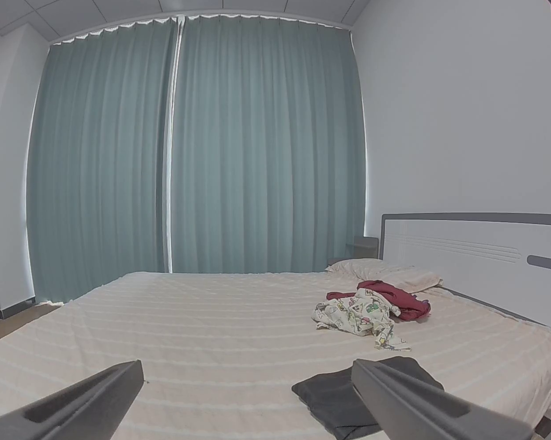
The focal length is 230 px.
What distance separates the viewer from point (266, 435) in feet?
0.964

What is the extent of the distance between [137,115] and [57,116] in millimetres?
913

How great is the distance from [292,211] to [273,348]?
1.476 meters

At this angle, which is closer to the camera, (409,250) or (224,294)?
(224,294)

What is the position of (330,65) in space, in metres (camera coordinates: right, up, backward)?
(0.581, 1.561, -2.116)

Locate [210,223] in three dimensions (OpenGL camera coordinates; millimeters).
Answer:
(-538, -21, -1871)

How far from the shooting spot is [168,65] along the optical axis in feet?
5.906

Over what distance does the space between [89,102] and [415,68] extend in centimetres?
272.3

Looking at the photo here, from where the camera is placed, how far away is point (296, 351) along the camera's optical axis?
0.597 m

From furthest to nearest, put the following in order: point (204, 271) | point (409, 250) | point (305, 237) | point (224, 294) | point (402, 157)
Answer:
point (305, 237)
point (204, 271)
point (402, 157)
point (409, 250)
point (224, 294)

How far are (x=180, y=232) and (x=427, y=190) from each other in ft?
6.111

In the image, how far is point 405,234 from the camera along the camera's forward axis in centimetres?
155.5

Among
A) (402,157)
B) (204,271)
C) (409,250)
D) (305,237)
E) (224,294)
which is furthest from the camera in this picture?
(305,237)

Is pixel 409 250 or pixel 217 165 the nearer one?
pixel 409 250

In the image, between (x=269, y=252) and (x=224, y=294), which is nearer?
(x=224, y=294)

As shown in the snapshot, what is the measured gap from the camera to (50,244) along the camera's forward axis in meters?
1.549

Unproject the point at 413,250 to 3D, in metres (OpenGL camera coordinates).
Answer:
(0.944, -0.184, -1.448)

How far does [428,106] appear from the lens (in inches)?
52.13

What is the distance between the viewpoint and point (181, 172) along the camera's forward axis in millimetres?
1824

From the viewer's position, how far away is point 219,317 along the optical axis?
815 millimetres

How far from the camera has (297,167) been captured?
2.028 metres

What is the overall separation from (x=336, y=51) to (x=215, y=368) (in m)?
2.825

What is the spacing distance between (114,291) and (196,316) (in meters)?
0.598
